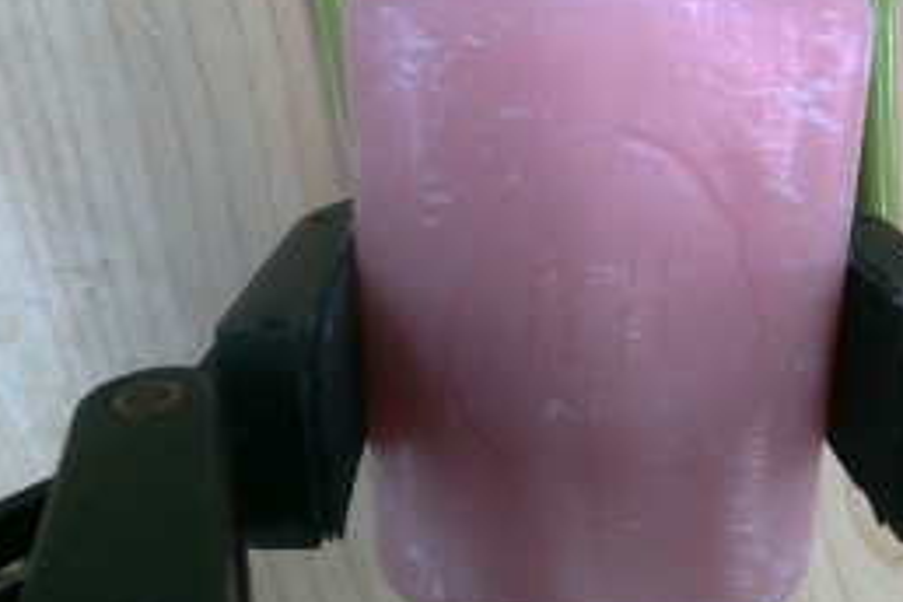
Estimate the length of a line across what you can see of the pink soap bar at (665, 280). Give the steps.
True size ≈ 4.3 cm
Endpoints: (362, 280), (841, 280)
Apparent size = 841 - 362 = 479 px
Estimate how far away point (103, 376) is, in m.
0.153
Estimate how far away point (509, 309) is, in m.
0.066
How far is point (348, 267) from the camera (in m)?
0.075
